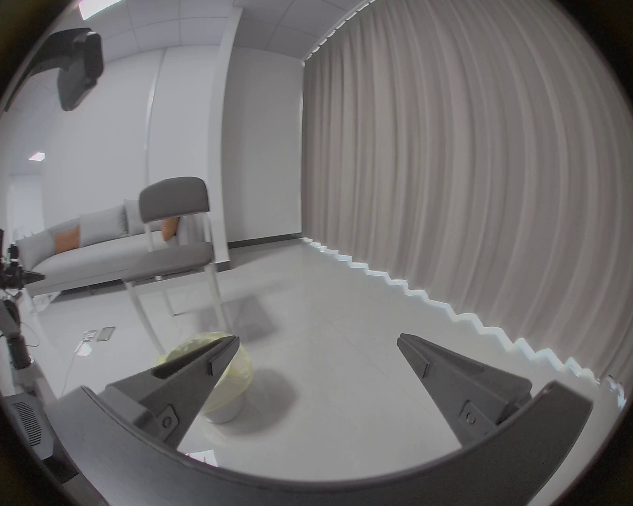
Question: How far is the surface at (194,239) away from the surface at (234,224)?
Answer: Around 0.872m, point to point.

Question: What is the Euclidean distance between the surface at (240,366) and the surface at (298,292)?
Answer: That's roughly 0.795m.

Question: The surface at (194,239): how much farther than the surface at (405,318)?
Answer: 0.373m more distance.

Question: how far is it the surface at (441,142) to the surface at (405,318)
Answer: They're about 1.099m apart.

Question: Of the surface at (298,292) and the surface at (240,366), is the latter farther from the camera?
Answer: No

Question: How far away does the surface at (441,142) sit from the point where this was shot?
Answer: Somewhere near 0.790m.

Question: Tell me which of the surface at (437,296) and the surface at (234,224) sits nearer to the lens.
Answer: The surface at (437,296), by the look of it.

